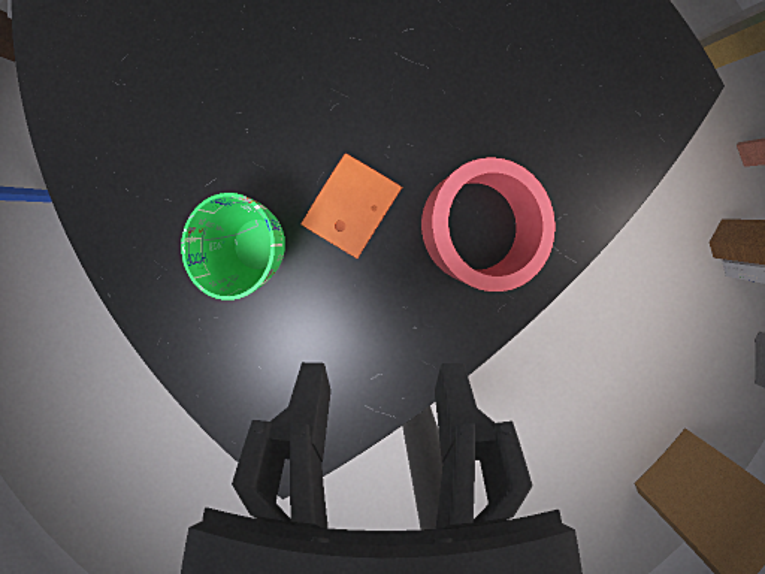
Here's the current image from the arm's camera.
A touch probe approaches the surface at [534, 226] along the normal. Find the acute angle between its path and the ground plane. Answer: about 0 deg
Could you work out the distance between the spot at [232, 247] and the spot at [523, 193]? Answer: about 24.5 centimetres
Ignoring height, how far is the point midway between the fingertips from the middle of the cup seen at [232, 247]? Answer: about 11.6 centimetres
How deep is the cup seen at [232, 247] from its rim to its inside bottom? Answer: about 6.4 centimetres
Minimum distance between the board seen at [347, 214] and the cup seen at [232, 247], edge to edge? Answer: about 1.6 centimetres
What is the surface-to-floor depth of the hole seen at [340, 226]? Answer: about 0.5 centimetres
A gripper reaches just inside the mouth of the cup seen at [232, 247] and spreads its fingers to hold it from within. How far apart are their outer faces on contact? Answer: about 6.7 centimetres
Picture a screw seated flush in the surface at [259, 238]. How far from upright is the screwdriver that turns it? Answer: about 0 deg
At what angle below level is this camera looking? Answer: about 81 deg
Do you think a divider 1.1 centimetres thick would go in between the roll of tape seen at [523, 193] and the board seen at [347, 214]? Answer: yep
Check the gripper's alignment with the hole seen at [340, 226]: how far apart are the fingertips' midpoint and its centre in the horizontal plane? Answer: about 7.5 centimetres
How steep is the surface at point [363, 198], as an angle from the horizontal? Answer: about 1 deg
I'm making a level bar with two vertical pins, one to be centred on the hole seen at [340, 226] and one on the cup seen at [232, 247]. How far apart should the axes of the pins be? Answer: about 7.4 centimetres
